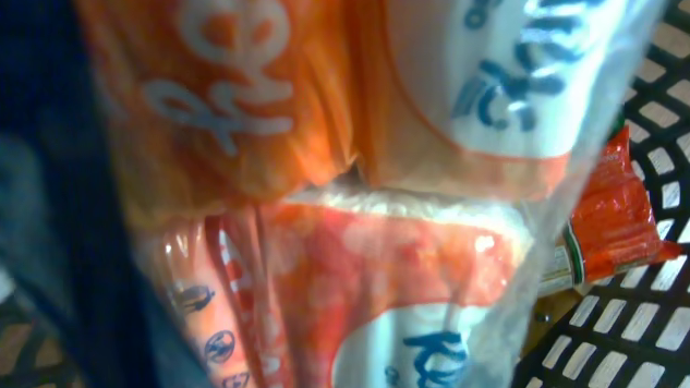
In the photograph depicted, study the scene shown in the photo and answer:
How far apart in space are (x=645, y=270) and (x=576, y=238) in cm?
6.7

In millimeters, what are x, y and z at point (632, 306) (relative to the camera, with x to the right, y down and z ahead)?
(178, 70, 215)

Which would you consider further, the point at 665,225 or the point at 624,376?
the point at 665,225

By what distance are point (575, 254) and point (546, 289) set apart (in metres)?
0.028

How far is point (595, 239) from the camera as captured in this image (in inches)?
7.97

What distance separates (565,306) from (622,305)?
0.040m

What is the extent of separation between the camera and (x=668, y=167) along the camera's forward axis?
0.794 ft

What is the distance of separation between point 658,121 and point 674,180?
42mm

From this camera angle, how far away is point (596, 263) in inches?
7.99

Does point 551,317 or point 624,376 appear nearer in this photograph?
point 624,376

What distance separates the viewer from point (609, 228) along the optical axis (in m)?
0.201

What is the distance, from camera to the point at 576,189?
209mm

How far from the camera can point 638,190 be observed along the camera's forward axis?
203 millimetres

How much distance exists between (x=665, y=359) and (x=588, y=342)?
0.158 feet

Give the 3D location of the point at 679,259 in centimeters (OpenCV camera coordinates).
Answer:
(20.1, 4.0, 21.0)

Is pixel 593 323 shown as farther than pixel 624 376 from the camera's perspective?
Yes

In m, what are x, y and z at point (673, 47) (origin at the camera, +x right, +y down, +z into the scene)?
(0.192, -0.086, 0.206)

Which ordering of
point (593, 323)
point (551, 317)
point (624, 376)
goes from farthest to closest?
1. point (551, 317)
2. point (593, 323)
3. point (624, 376)

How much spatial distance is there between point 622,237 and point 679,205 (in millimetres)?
74

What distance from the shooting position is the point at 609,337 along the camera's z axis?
21.3 cm

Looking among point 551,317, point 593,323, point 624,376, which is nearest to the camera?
point 624,376

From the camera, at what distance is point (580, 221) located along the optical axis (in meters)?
0.205

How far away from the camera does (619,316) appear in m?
0.219
